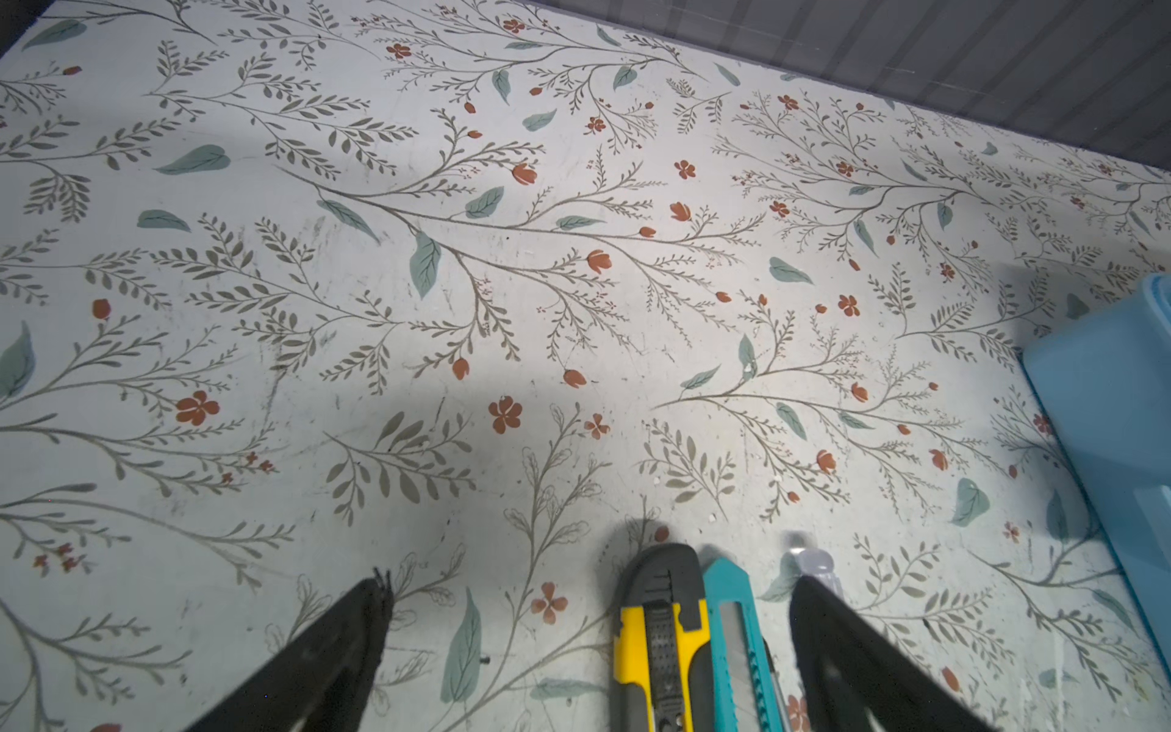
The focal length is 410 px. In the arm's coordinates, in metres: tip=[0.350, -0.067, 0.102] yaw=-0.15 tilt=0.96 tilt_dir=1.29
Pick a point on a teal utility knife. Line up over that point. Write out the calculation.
Teal utility knife: pixel (746, 692)
Going straight down, the gripper lands at: (543, 600)
Gap right in the image ≈ 0.088 m
Gap up in the image ≈ -0.034 m
Image right, in the arm's axes = (cos(yaw), sin(yaw)) = (cos(-0.15), sin(-0.15)) = (0.989, -0.149)
Image up, in the arm's axes = (-sin(yaw), cos(yaw)) = (0.149, 0.989)
Move = gap right × image right + gap up × image up = 0.088 × (0.989, -0.149) + (-0.034) × (0.149, 0.989) = (0.082, -0.047) m
New position = tip + move = (0.350, -0.067) + (0.082, -0.047) = (0.432, -0.114) m
Distance to move = √(0.082² + (-0.047)²) = 0.095 m
Lined up before the move (within 0.02 m)? 0.095 ≥ 0.02, so no
